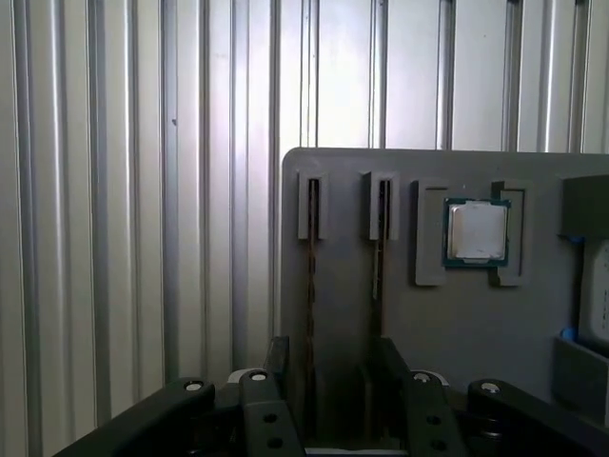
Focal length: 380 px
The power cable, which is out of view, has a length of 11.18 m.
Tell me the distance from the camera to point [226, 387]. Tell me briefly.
Roughly 11.0 centimeters.
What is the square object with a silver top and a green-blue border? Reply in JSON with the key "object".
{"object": "processor chip"}
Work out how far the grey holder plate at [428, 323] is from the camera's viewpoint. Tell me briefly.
21.6 centimeters, roughly.
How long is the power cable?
The power cable is 11.18 m long.
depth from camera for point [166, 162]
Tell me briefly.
Estimated at 21.2 centimeters.
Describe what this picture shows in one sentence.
A dark gripper reaches toward a grey holder plate carrying a processor chip and two thin upright parts in slots, set against a ribbed metallic surface.
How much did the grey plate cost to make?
Can't tell from the photo.
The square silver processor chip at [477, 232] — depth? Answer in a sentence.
I'd say 20.1 centimeters.
